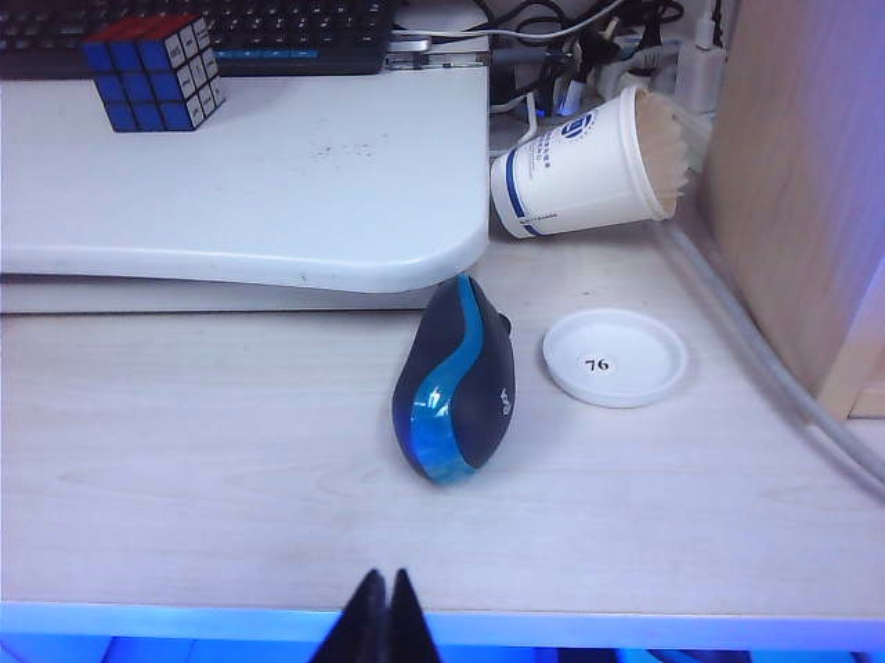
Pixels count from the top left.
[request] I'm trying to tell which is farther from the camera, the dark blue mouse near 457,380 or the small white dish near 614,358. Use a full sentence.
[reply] In this photo, of the dark blue mouse near 457,380 and the small white dish near 614,358, the more distant one is the small white dish.
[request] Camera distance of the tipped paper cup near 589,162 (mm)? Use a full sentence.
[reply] The tipped paper cup near 589,162 lies at roughly 346 mm from the camera.
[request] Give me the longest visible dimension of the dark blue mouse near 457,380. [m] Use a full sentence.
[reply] Judging from the image, the dark blue mouse near 457,380 is about 0.081 m long.
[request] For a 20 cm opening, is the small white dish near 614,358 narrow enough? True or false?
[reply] True.
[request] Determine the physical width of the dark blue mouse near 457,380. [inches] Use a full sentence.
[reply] The dark blue mouse near 457,380 has a width of 1.9 in.
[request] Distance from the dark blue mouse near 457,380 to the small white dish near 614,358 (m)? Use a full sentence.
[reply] The dark blue mouse near 457,380 lies at a distance from the small white dish near 614,358 of about 0.109 m.
